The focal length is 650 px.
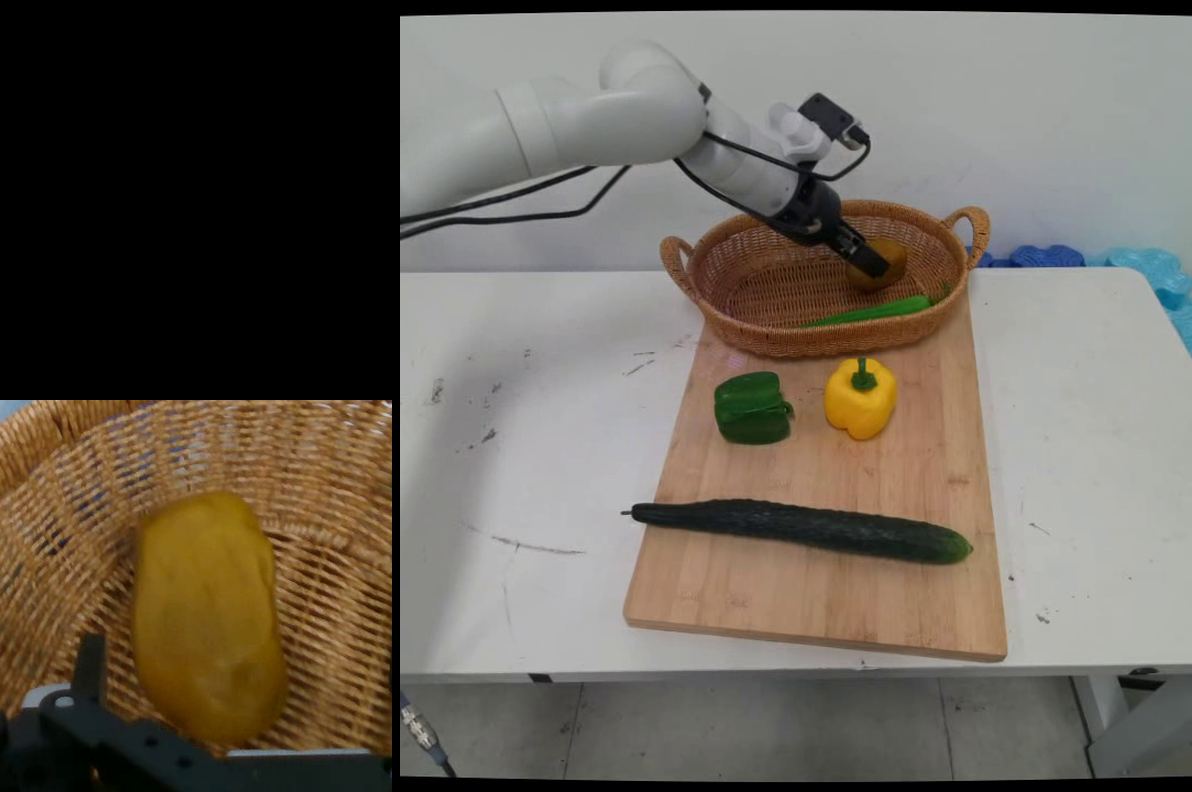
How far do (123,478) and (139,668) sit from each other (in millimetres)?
88

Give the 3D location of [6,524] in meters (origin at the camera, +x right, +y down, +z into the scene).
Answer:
(-0.072, -0.027, 0.240)

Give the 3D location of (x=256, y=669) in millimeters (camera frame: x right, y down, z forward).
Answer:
(20, 24, 215)

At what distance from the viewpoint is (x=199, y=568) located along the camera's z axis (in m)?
0.223

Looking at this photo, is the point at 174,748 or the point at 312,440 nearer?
the point at 174,748

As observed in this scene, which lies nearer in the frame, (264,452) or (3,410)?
(264,452)

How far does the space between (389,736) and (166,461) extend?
139 mm

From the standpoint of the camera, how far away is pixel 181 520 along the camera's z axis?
0.233m

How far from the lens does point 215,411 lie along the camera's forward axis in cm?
26.2

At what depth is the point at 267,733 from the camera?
0.251m

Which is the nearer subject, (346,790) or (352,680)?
(346,790)

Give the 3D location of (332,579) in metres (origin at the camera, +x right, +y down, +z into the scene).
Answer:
(0.057, -0.007, 0.278)

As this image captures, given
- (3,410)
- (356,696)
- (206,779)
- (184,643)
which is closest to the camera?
(206,779)

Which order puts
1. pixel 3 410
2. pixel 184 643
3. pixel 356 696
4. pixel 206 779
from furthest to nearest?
pixel 3 410, pixel 356 696, pixel 184 643, pixel 206 779

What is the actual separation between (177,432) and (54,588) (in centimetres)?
8.2

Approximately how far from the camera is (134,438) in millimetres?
259

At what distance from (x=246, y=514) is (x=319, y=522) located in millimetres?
57

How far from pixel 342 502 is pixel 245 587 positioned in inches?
3.40

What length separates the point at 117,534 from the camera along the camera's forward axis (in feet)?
0.906

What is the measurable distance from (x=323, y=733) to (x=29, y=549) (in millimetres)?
134

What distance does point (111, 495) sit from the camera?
268mm

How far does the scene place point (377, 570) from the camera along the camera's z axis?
11.06 inches

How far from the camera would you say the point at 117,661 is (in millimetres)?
262
